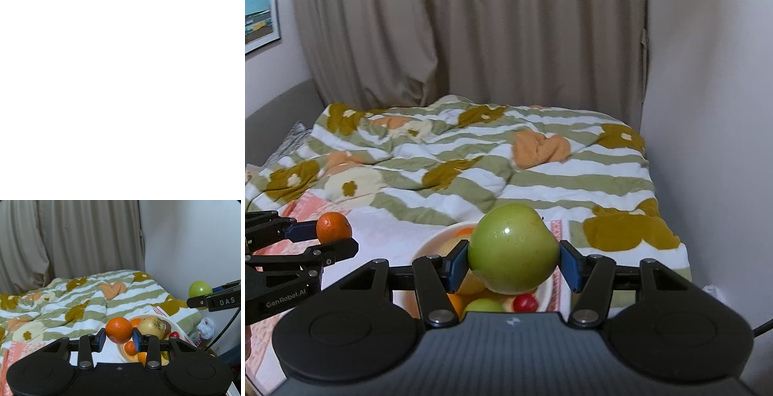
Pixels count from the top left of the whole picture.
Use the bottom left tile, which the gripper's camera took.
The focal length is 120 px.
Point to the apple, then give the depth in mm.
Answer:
[199,290], 164 mm

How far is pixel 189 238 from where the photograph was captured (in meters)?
0.644

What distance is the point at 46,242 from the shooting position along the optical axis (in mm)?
961

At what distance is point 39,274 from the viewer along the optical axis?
102.8cm

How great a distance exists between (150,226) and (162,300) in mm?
802

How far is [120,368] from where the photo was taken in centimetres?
5.9

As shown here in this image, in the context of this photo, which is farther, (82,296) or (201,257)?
(82,296)

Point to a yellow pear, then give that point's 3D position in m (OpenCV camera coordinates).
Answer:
(151, 327), at (0.071, 0.066, 0.252)

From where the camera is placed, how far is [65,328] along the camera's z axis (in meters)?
0.635

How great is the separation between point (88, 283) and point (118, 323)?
99.0cm

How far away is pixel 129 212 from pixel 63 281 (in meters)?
1.087

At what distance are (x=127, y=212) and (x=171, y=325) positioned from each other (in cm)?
131.3

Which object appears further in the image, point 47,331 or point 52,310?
point 52,310

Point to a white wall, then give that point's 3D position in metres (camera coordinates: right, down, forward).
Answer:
[188, 242], at (0.496, -0.409, 0.664)

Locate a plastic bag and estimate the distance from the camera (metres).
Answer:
[205,328], 0.625 metres

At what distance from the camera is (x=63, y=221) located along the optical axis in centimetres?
93.3

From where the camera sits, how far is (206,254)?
0.553 meters

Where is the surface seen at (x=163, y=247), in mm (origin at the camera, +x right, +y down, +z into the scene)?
(398, -472, 964)

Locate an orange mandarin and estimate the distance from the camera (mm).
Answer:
(118,330), 133 mm

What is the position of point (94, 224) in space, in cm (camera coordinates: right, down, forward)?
(-27.8, -80.9, 105.8)

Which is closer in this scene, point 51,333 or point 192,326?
point 192,326

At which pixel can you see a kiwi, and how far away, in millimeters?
(167, 328), 306 millimeters

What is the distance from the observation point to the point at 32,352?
0.943 ft
